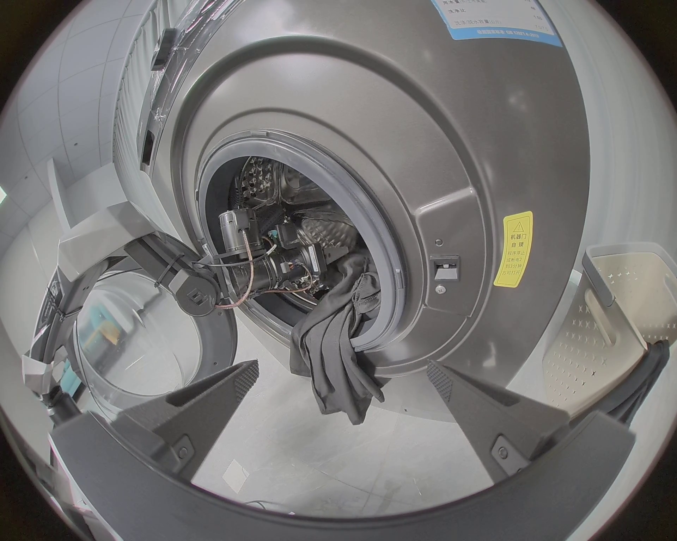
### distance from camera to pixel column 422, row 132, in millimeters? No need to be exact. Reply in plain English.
The depth is 81 millimeters.

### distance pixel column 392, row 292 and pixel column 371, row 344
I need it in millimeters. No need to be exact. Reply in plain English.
Around 110 millimeters, point to point.

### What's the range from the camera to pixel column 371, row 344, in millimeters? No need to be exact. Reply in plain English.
It's about 233 millimeters away.

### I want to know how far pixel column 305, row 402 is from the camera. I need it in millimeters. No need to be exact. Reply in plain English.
Somewhere near 451 millimeters.

